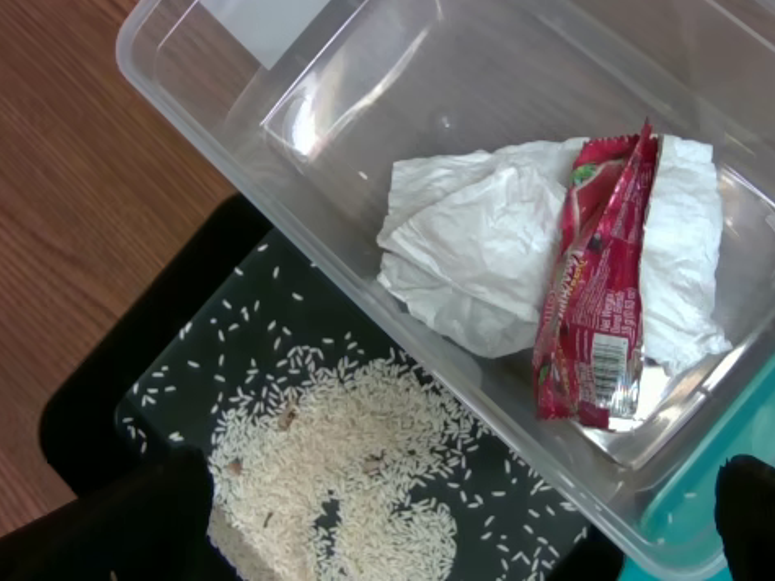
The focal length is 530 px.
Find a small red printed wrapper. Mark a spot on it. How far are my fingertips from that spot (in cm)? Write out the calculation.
Where the fingertips would meet: pixel (461, 476), depth ~ 9.5 cm
Small red printed wrapper: pixel (589, 330), depth ~ 24.0 cm
Forward = object depth - fingertip depth = 24.0 - 9.5 = 14.5 cm
Right of the fingertips ~ 5.6 cm
Down from the fingertips ~ -1.5 cm
Total distance = sqrt(forward**2 + right**2 + down**2) = sqrt(14.5**2 + 5.6**2 + (-1.5)**2) = 15.6 cm
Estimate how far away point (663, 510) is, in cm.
27.1
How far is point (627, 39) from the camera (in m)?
0.29
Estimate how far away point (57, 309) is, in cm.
33.0
